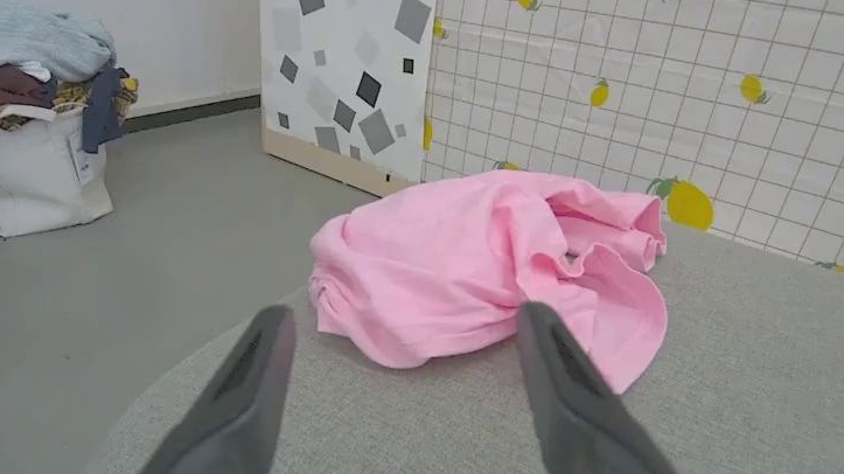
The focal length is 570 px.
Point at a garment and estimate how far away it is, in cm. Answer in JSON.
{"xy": [473, 245], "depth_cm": 34.5}
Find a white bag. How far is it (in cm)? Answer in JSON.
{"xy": [16, 178], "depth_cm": 111.4}
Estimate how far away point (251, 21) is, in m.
1.866
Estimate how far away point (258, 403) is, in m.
0.087
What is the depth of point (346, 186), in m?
1.468
